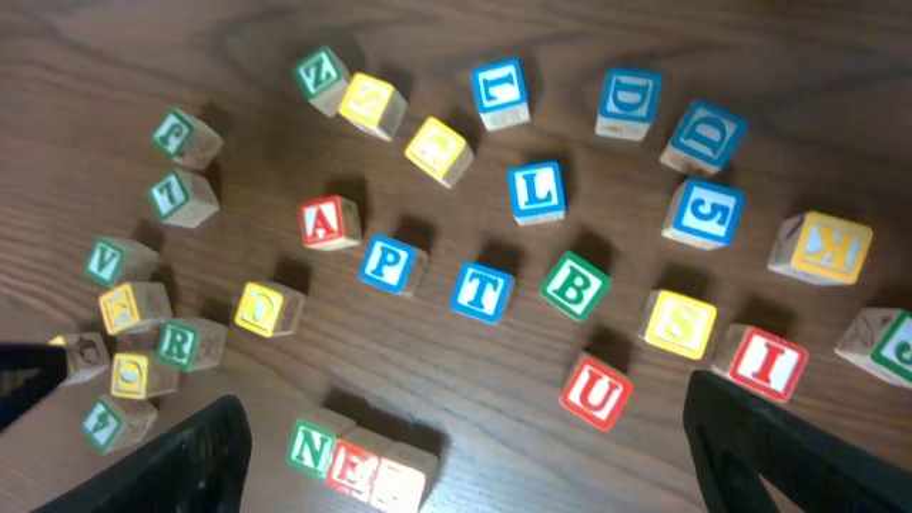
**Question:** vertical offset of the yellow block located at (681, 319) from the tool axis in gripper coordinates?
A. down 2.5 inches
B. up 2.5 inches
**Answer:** A. down 2.5 inches

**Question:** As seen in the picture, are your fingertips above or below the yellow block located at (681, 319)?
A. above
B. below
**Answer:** B. below

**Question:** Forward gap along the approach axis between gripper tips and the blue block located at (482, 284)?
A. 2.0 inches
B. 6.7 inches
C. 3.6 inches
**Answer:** B. 6.7 inches

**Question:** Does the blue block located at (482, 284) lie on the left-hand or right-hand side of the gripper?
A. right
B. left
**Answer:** A. right

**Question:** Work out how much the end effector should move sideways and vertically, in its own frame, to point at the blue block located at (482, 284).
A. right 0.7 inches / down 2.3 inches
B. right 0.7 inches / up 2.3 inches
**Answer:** A. right 0.7 inches / down 2.3 inches

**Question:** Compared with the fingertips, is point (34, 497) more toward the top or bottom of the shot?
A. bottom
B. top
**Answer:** A. bottom

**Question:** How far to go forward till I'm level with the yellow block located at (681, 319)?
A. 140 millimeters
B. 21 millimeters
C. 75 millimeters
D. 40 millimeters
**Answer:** A. 140 millimeters

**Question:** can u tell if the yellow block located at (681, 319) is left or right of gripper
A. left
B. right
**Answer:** B. right

